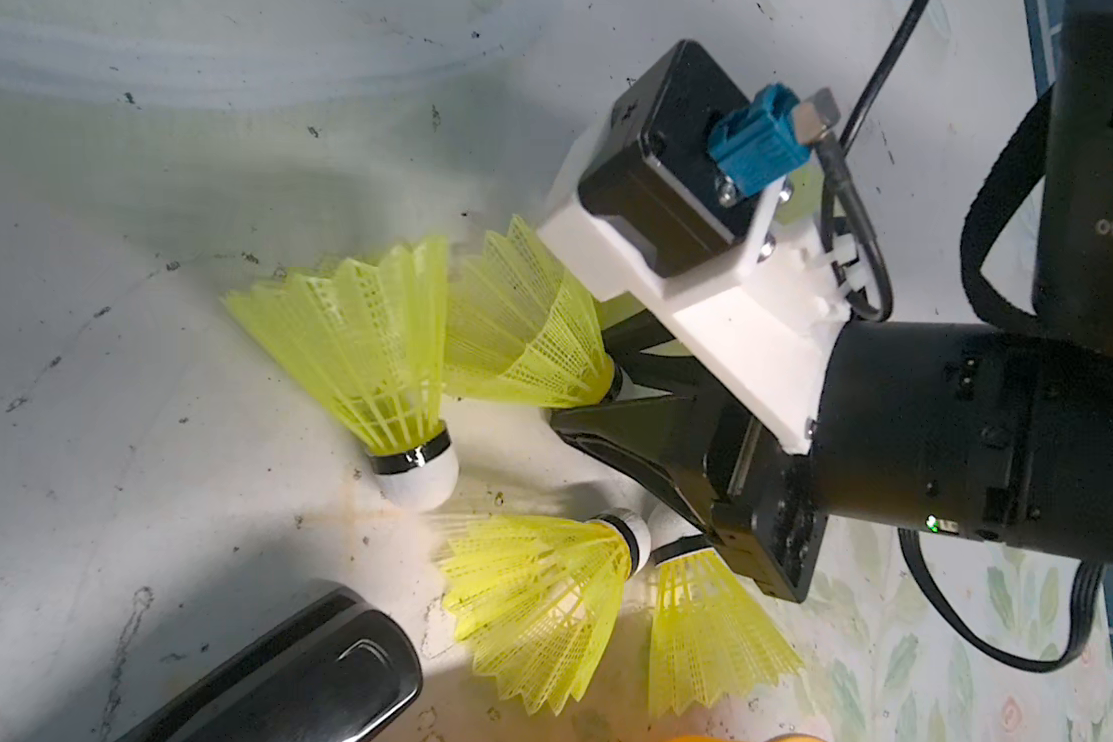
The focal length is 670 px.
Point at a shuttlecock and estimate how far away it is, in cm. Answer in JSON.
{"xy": [349, 325], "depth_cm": 19.6}
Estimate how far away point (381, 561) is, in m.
0.224
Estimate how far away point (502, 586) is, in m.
0.235
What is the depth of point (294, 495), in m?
0.209
